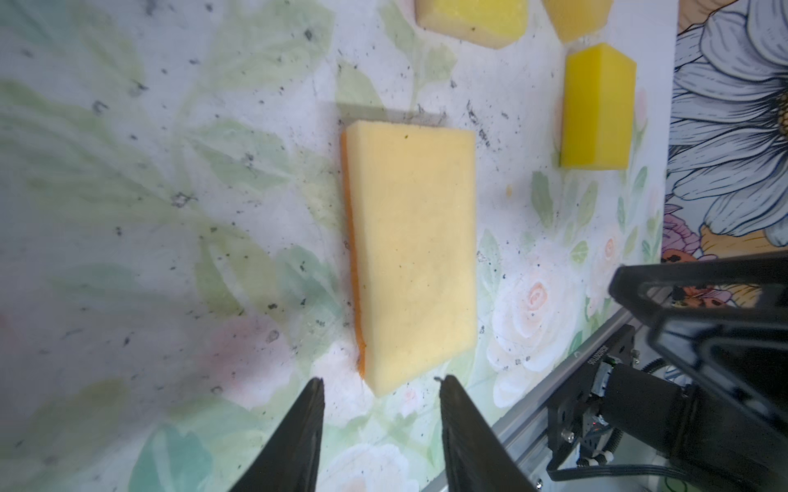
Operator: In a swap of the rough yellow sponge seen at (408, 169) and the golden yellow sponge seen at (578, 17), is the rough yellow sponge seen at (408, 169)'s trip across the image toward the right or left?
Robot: right
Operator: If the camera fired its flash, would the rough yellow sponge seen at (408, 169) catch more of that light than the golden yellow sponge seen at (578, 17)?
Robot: yes
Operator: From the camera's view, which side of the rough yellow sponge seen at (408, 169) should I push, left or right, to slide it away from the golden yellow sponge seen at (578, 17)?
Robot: right
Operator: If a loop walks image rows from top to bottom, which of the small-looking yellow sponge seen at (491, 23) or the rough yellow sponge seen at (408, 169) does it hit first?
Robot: the small-looking yellow sponge
